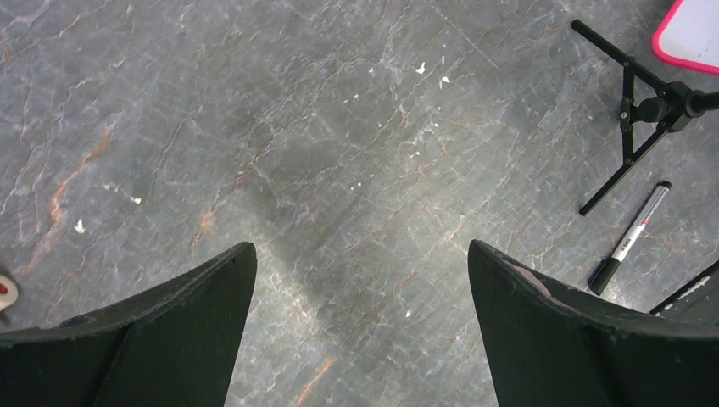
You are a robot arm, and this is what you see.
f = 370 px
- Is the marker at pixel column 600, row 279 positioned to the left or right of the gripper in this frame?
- right
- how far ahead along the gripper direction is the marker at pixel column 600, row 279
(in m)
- 0.099 meters
